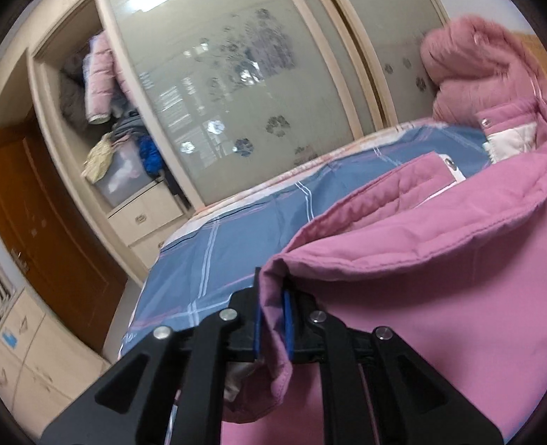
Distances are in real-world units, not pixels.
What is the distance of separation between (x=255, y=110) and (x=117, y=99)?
0.736m

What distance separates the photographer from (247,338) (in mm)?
68

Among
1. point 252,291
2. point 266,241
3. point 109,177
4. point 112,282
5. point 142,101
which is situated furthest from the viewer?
point 112,282

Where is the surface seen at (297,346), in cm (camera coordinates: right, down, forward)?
(0.8, 4.3, 6.6)

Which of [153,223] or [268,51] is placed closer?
[268,51]

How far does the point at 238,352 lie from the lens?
64mm

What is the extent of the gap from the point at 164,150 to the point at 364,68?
956mm

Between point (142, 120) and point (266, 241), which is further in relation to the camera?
point (142, 120)

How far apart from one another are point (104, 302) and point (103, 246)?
580mm

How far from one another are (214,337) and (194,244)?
0.609 m

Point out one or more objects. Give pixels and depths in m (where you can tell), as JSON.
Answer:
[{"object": "large pink padded jacket", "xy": [429, 294]}, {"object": "open clothes shelf", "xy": [107, 111], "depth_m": 0.657}]

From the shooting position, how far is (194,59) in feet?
2.057

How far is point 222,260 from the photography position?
0.493 metres

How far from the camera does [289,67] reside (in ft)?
2.296

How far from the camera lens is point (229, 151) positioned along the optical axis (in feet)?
2.735

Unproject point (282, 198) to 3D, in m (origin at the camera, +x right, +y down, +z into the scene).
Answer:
(0.027, -0.072, 0.637)

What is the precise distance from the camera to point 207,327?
0.223 feet

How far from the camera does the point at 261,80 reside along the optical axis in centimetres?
71.4
